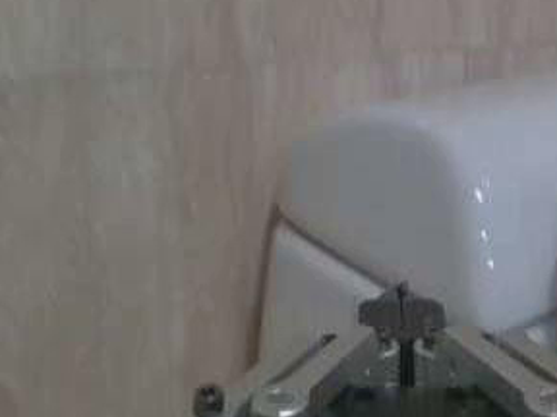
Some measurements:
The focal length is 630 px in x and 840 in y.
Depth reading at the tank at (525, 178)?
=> 26.2 cm
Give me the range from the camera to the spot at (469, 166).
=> 25.9 cm
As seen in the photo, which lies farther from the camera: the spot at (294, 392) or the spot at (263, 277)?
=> the spot at (263, 277)
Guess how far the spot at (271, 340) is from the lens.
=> 36.8 cm
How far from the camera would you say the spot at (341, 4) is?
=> 40.5 cm
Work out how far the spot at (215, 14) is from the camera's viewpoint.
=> 35.6 cm
